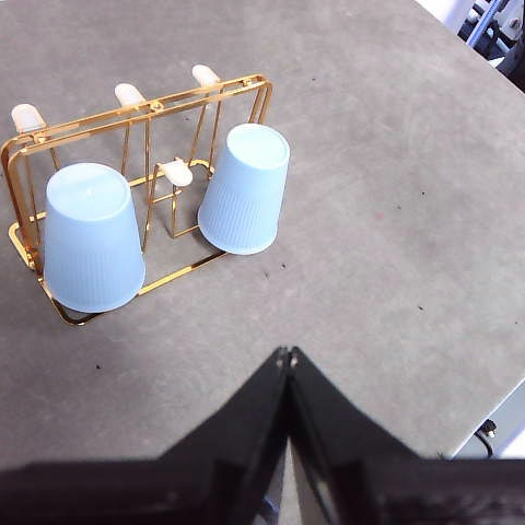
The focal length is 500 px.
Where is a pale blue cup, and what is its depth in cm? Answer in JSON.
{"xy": [241, 207], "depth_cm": 45.0}
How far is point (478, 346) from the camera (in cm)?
56.1
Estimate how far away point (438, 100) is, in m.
0.809
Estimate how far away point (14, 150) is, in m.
0.527
